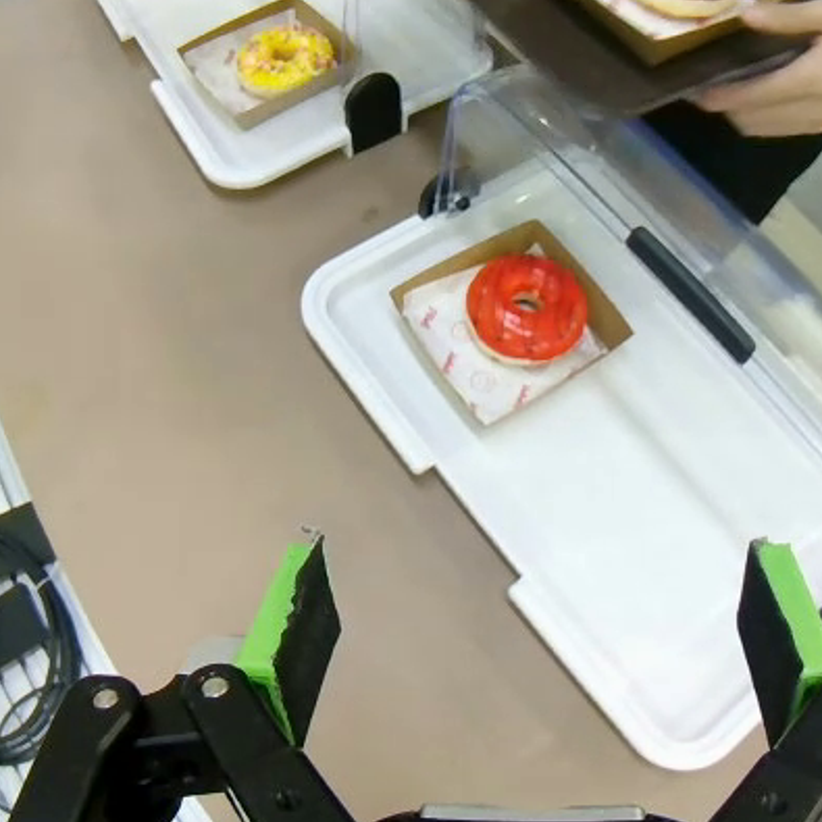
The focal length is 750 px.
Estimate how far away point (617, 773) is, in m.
0.447
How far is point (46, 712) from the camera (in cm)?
51.1
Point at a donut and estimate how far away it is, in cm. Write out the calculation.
Location: (527, 304)
Endpoints: (467, 309), (587, 309)
Size in the image = 587 - 467 = 120 px
Physical size: about 9.2 cm
Depth = focal length * physical size / size in the image = 750 * 9.2 / 120 = 57.5 cm
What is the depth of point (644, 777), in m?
0.448
